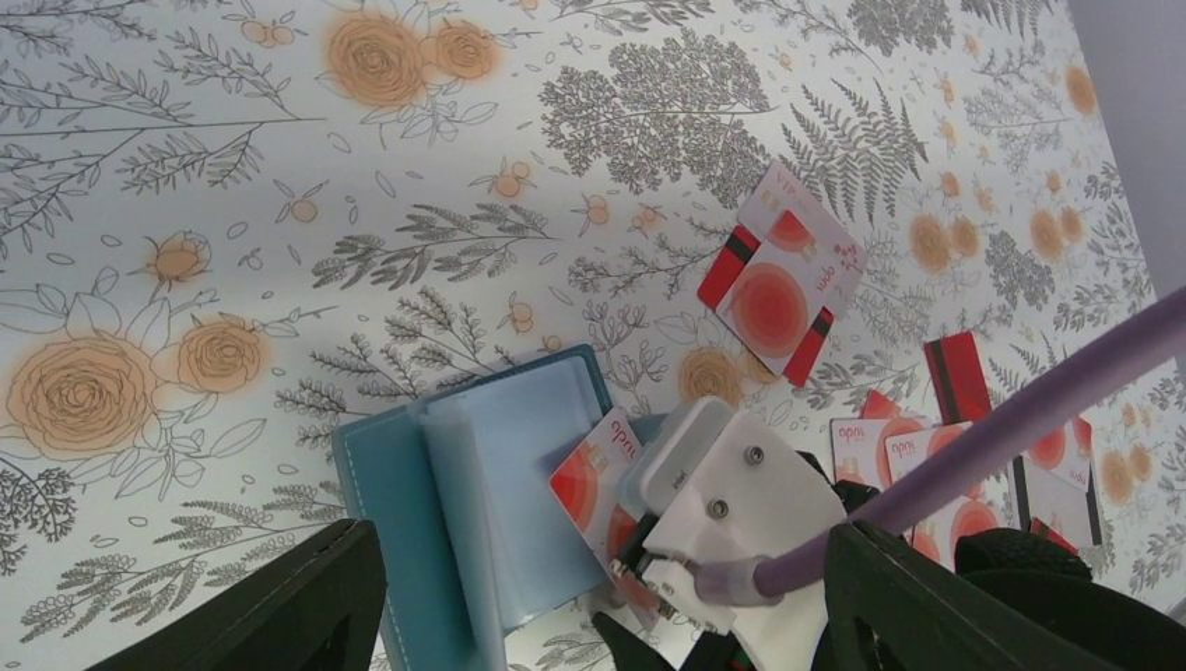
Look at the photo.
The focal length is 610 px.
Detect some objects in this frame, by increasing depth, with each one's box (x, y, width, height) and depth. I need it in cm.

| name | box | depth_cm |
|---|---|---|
| red and white card | [885, 422, 121, 148] | 36.4 |
| red and white card | [1024, 418, 67, 74] | 44.1 |

